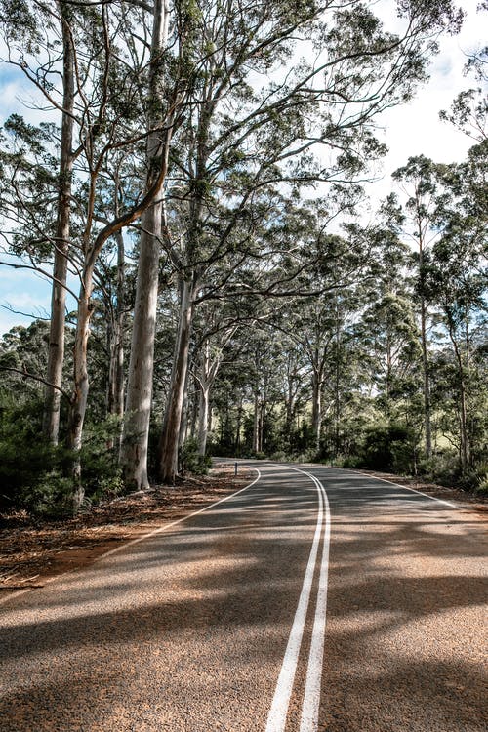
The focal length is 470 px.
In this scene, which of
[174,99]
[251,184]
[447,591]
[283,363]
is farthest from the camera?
[283,363]

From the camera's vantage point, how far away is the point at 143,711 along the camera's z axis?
2758 millimetres

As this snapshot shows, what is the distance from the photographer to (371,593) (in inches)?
195

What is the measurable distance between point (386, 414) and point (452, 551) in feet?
87.1

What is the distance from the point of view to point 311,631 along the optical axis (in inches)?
155

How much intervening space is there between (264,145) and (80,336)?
10.4 meters

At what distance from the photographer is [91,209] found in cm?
862

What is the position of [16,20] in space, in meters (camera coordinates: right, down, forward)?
(-4.71, -7.14, 9.68)

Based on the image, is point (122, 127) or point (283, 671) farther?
point (122, 127)

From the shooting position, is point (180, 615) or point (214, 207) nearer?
point (180, 615)

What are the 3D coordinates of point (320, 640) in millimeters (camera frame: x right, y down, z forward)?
(619, 2219, 3779)

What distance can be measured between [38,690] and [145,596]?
176cm

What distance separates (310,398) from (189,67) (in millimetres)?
43497

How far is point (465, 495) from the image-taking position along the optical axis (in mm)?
14727

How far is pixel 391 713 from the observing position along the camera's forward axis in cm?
280

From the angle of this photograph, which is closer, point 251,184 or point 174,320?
point 251,184

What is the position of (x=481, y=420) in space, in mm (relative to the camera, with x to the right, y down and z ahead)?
(11594, 2642, 22828)

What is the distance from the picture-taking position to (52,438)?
34.7 ft

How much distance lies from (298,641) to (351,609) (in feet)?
3.17

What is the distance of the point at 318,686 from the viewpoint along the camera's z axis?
10.1 feet

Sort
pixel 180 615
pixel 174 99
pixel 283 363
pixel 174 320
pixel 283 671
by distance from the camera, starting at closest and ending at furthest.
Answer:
pixel 283 671
pixel 180 615
pixel 174 99
pixel 174 320
pixel 283 363

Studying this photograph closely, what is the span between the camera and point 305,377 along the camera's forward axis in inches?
1833

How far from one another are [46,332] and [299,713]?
1581 inches
